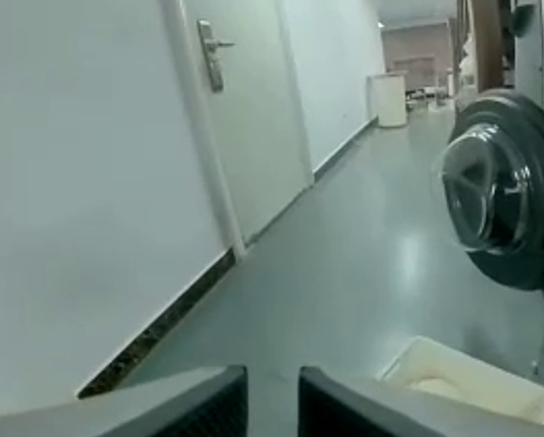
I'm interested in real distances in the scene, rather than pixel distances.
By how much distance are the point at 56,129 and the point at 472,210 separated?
1.13 metres

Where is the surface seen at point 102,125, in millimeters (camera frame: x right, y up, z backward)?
(-541, 296, -903)

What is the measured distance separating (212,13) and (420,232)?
148.7 cm

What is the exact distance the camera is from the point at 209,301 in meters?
1.30

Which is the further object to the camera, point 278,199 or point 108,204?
point 278,199

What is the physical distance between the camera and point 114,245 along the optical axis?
0.96m

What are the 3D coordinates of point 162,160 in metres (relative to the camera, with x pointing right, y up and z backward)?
(-0.415, 0.219, -1.134)

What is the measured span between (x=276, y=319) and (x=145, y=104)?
3.018ft

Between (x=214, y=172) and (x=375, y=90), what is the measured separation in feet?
11.55

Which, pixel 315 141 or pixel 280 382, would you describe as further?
pixel 315 141

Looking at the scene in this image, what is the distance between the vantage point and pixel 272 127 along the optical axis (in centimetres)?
185.2

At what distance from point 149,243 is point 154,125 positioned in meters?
0.43

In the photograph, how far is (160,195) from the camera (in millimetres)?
1127

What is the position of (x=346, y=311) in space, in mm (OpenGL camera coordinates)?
(269, -337, -1082)

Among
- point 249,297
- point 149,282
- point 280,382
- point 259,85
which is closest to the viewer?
point 280,382

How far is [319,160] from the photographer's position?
8.341 feet

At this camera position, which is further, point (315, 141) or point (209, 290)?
point (315, 141)

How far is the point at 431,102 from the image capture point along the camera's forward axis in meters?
4.70

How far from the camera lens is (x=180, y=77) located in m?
1.19

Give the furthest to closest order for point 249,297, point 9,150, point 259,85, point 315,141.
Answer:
point 315,141
point 259,85
point 249,297
point 9,150

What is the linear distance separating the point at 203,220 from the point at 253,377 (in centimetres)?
70.6

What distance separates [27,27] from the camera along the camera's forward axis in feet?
2.14

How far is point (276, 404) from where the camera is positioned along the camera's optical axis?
79.2 cm
